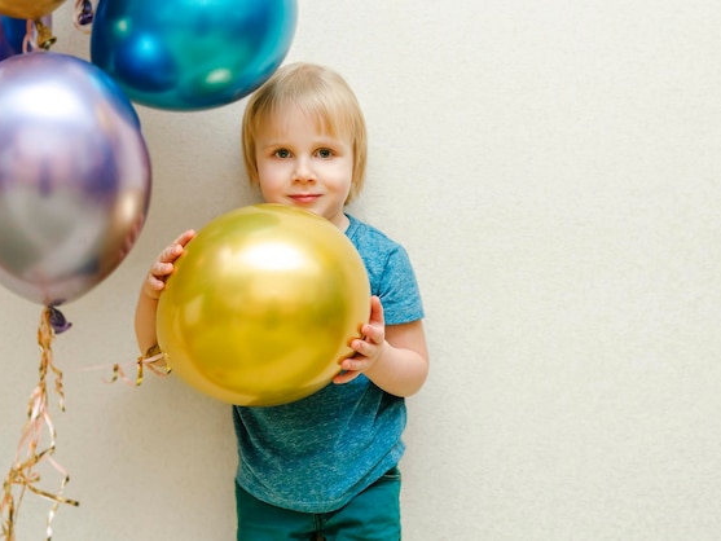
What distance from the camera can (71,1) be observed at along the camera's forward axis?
107cm

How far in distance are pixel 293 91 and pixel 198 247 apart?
305 mm

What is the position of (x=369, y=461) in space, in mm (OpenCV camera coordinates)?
(12, 257, 989)

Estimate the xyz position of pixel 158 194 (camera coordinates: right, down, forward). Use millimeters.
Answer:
(-305, -114, 1110)

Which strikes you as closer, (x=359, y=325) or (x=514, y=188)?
(x=359, y=325)

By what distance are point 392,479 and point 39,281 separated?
0.57 metres

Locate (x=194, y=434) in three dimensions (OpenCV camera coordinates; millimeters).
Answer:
(-252, 250, 1119)

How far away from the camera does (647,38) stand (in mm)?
1111

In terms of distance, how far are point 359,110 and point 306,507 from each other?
0.55 metres

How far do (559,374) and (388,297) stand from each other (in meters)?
0.31

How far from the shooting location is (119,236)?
2.29ft

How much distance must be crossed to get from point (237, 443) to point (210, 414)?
7 cm

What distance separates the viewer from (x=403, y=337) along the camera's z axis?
103 cm

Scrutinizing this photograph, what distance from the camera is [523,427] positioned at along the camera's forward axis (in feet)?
3.67

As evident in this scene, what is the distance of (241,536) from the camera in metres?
1.03

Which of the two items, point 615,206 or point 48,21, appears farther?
point 615,206

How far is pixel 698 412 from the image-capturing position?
1.12 meters

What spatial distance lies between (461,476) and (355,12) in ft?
2.37

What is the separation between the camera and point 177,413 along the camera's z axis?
1.12 meters

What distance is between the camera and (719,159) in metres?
1.12
